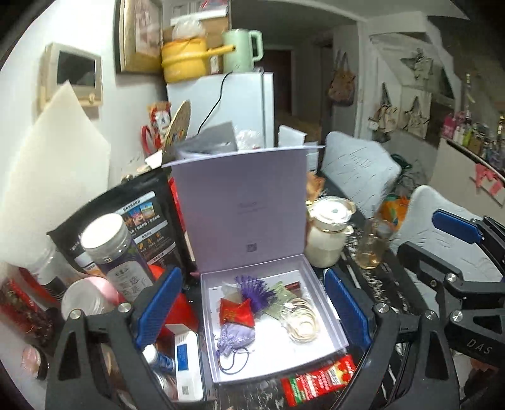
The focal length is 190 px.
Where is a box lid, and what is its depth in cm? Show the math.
Pixel: (242, 202)
Opposite edges: (184, 218), (305, 198)
Size in the image = √((305 - 184)² + (218 - 198)²) = 123 px
Real size ≈ 21.4 cm
Depth = focal length · real size / size in the image = 190 · 21.4 / 123 = 33.1 cm
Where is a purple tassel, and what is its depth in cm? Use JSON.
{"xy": [255, 289], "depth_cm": 34.9}
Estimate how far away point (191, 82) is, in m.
0.712
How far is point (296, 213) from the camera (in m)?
0.350
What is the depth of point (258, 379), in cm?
22.9
